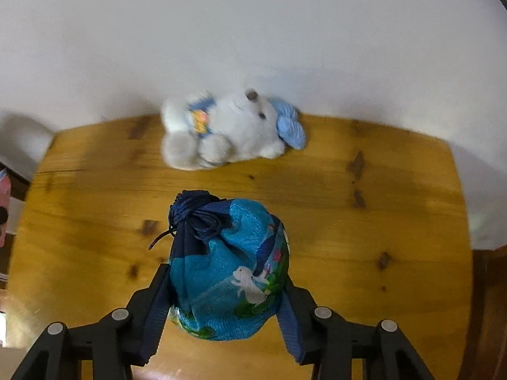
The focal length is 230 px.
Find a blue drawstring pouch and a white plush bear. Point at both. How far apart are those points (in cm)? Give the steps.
Blue drawstring pouch: pixel (229, 252), depth ≈ 9.6 cm
White plush bear: pixel (209, 132), depth ≈ 19.7 cm
Offset across the image ≈ 8.4 cm
Depth offset = 19.7 − 9.6 = 10.1 cm
Total distance = √(offset across the image² + depth offset²) = √(8.4² + 10.1²) = 13.1 cm
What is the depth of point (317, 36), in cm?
14.8
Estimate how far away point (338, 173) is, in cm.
20.2
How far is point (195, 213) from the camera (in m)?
0.111
